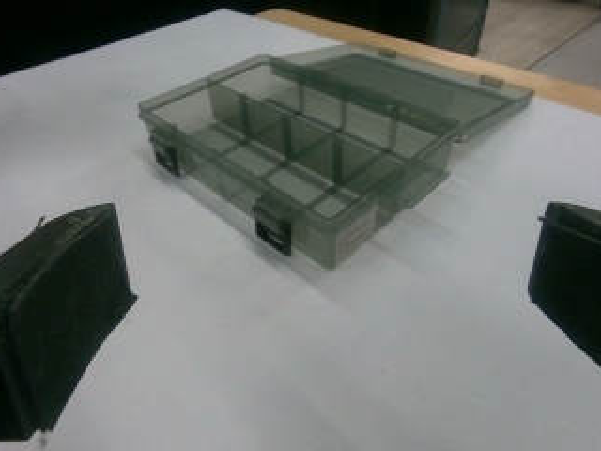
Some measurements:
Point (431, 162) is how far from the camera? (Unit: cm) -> approx. 26.1 centimetres
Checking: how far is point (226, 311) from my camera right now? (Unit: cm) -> approx. 21.7 centimetres
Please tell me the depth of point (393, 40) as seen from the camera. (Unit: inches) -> approx. 21.1 inches
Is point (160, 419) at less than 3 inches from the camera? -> no
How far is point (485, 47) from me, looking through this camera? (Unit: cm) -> approx. 219.2 centimetres
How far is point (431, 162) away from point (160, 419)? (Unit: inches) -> approx. 8.2 inches
